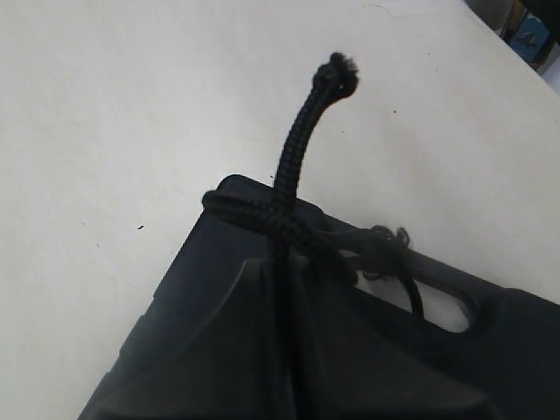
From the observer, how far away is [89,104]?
42.5 cm

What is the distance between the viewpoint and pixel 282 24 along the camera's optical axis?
16.57 inches

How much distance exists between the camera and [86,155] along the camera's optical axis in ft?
1.325

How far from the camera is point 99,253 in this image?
0.365 metres

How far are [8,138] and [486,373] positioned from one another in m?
0.438

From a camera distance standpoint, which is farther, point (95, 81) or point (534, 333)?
point (95, 81)

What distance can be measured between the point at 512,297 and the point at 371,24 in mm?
267

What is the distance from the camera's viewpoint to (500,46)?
0.374m

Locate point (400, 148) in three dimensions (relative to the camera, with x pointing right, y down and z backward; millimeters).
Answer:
(95, -48, -355)

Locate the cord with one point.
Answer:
[292, 158]

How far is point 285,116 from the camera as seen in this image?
384mm

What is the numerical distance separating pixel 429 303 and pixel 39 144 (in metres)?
0.364

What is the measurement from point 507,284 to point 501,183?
74mm

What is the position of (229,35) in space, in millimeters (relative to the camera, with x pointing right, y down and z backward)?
(-49, -168, -427)

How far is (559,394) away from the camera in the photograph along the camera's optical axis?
0.233 meters

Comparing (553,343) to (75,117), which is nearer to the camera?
(553,343)

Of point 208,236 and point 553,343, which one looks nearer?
point 553,343

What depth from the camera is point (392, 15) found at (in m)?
0.402
